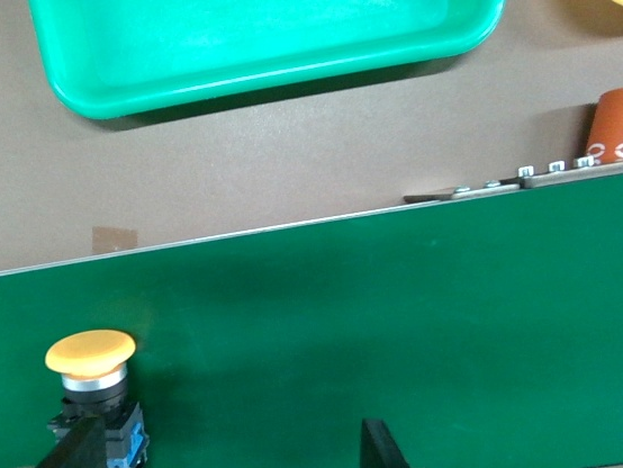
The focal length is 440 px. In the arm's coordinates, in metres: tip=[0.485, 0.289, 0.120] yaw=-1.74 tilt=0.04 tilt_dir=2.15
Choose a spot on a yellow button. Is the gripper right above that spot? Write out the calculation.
Yellow button: pixel (91, 353)
Going straight down, the gripper lands at: (247, 374)
Offset right in the picture ~ -0.069 m
Offset up in the picture ~ 0.019 m
Picture right, in the arm's axes = (cos(yaw), sin(yaw)) = (cos(-1.74), sin(-1.74)) = (-0.168, -0.986)
Picture up, in the arm's axes = (-sin(yaw), cos(yaw)) = (0.986, -0.168)
Move = offset right * picture right + offset up * picture up = -0.069 * (-0.168, -0.986) + 0.019 * (0.986, -0.168) = (0.030, 0.065) m
Target = tip + move = (0.485, 0.289) + (0.030, 0.065) = (0.515, 0.354) m
Length of the move = sqrt(0.030**2 + 0.065**2) = 0.072 m
Lined up (within 0.02 m)? 0.072 >= 0.02, so no
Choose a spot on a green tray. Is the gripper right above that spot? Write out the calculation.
Green tray: pixel (119, 56)
Going straight down, the gripper lands at: (247, 374)
Offset right in the picture ~ -0.076 m
Offset up in the picture ~ 0.175 m
Picture right, in the arm's axes = (cos(yaw), sin(yaw)) = (cos(-1.74), sin(-1.74)) = (-0.168, -0.986)
Picture up, in the arm's axes = (-sin(yaw), cos(yaw)) = (0.986, -0.168)
Move = offset right * picture right + offset up * picture up = -0.076 * (-0.168, -0.986) + 0.175 * (0.986, -0.168) = (0.185, 0.046) m
Target = tip + move = (0.485, 0.289) + (0.185, 0.046) = (0.670, 0.335) m
Length of the move = sqrt(0.185**2 + 0.046**2) = 0.191 m
Lined up (within 0.02 m)? 0.191 >= 0.02, so no
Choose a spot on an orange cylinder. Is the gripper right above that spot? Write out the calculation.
Orange cylinder: pixel (604, 146)
Going straight down, the gripper lands at: (247, 374)
Offset right in the picture ~ 0.200 m
Offset up in the picture ~ 0.114 m
Picture right, in the arm's axes = (cos(yaw), sin(yaw)) = (cos(-1.74), sin(-1.74)) = (-0.168, -0.986)
Picture up, in the arm's axes = (-sin(yaw), cos(yaw)) = (0.986, -0.168)
Move = offset right * picture right + offset up * picture up = 0.200 * (-0.168, -0.986) + 0.114 * (0.986, -0.168) = (0.079, -0.216) m
Target = tip + move = (0.485, 0.289) + (0.079, -0.216) = (0.564, 0.073) m
Length of the move = sqrt(0.079**2 + (-0.216)**2) = 0.230 m
Lined up (within 0.02 m)? 0.230 >= 0.02, so no
